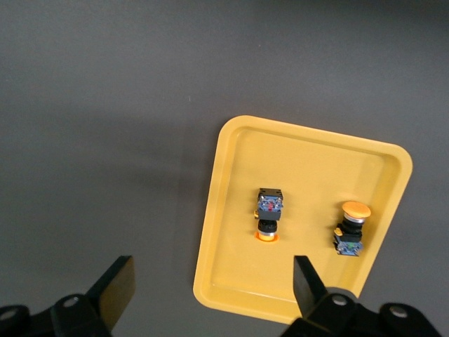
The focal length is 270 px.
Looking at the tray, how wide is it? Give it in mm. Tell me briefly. The true width of the tray is 263 millimeters.
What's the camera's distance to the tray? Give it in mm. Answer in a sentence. The distance between the camera and the tray comes out to 399 millimeters.
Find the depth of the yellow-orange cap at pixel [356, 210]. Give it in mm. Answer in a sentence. The yellow-orange cap at pixel [356, 210] lies at roughly 387 millimeters from the camera.
